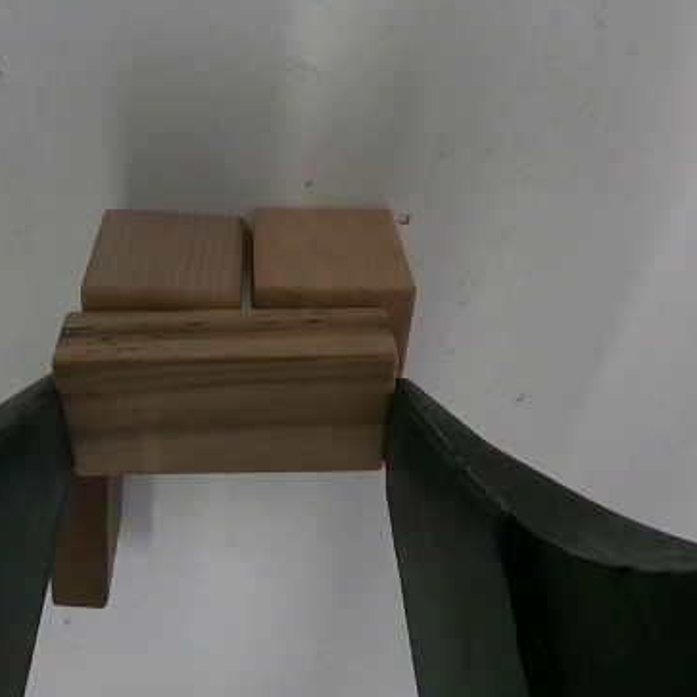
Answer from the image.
- If the image were rotated 180 degrees, which side of the light brick at pixel (223,390) would the wood block tower be on, left or right?
= left
- In a horizontally flipped copy of this photo, is the light brick at pixel (223,390) to the left or right of the wood block tower?
= right
- If you cropped rows off the bottom of the photo one at a time, which of the light brick at pixel (223,390) or the wood block tower would disappear first?
= the light brick
